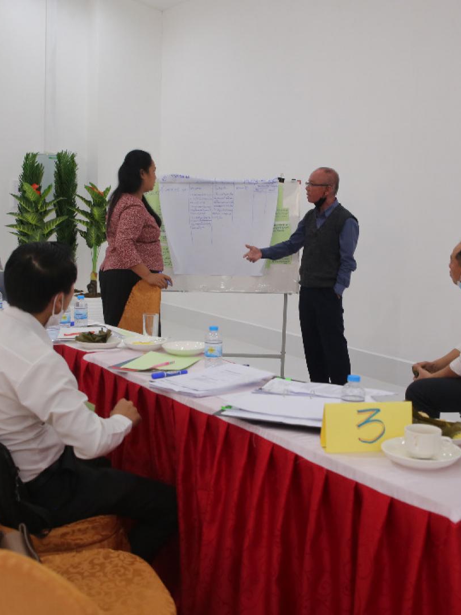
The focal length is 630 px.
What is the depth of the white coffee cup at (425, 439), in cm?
153.4
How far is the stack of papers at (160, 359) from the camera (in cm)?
243.4
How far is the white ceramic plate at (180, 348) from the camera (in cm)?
261.6
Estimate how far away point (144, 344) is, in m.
2.762
